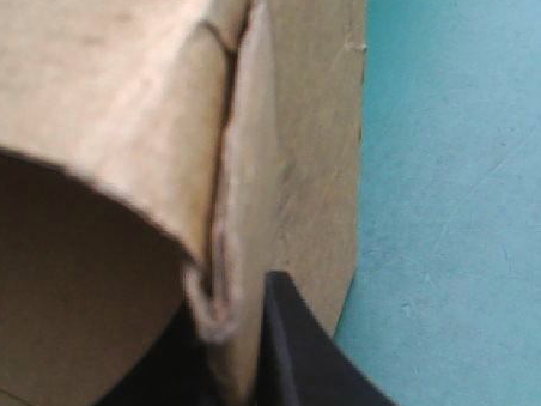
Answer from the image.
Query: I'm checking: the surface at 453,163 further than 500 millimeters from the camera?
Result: No.
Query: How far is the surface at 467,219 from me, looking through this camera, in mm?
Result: Roughly 266 millimeters.
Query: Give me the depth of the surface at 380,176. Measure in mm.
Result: Roughly 282 millimeters.
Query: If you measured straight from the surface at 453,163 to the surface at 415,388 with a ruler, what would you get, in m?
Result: Roughly 0.104 meters.
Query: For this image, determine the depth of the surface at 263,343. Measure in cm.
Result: Roughly 9.8 centimeters.
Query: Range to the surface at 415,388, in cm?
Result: Roughly 23.5 centimeters.
